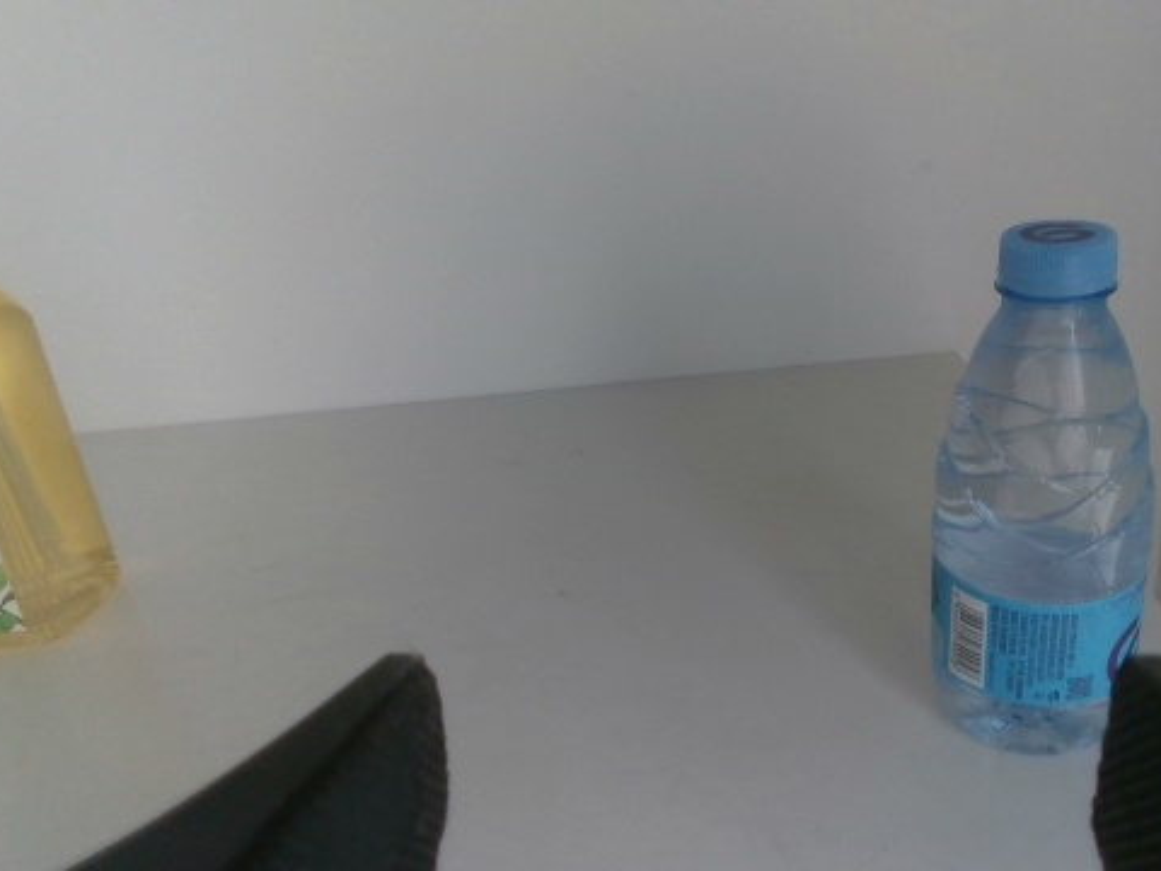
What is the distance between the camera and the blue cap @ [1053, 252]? 298 millimetres
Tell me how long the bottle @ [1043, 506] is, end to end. 164 millimetres
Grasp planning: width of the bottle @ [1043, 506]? 62 millimetres
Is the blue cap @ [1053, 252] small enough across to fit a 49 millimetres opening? yes
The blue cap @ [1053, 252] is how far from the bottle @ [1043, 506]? 73 millimetres
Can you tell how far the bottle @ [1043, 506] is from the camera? 316 millimetres
